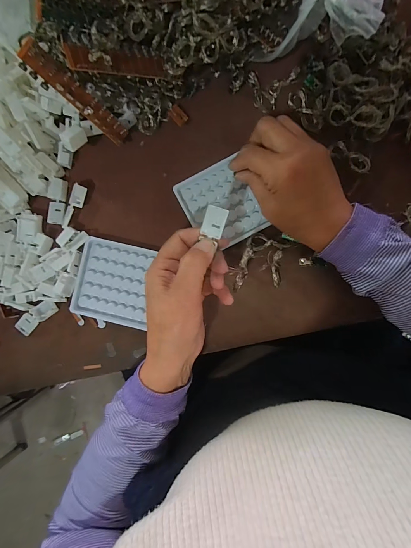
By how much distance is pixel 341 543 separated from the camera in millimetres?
165

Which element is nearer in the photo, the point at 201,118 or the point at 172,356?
the point at 172,356

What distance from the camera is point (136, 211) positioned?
32.8 centimetres

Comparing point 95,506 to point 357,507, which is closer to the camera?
point 357,507

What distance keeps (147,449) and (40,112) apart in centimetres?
37.5

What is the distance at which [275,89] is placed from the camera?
0.321 meters

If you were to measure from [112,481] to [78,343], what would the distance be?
15.1 cm

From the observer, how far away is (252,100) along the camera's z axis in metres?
0.323

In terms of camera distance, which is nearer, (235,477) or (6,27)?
(235,477)

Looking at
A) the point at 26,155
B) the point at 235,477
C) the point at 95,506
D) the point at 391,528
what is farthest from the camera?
the point at 26,155

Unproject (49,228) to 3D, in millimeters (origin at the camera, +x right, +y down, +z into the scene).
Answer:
(-197, -57, 335)

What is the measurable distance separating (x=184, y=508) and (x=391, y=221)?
302mm

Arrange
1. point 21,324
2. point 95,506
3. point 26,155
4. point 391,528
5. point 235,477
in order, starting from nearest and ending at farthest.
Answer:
point 391,528
point 235,477
point 95,506
point 26,155
point 21,324

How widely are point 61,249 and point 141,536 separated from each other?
28.4 cm

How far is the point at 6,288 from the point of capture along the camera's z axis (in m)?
0.322

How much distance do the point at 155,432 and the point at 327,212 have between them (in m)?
0.268

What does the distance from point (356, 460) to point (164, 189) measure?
31.8cm

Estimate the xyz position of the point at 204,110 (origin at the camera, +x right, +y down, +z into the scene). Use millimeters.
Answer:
(-1, -204, 331)

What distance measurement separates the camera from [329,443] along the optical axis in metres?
0.218

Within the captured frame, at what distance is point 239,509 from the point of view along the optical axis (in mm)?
192

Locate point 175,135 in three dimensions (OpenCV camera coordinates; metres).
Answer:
(-0.038, -0.173, 0.331)

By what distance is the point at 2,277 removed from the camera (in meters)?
0.321

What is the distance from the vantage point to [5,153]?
0.952ft
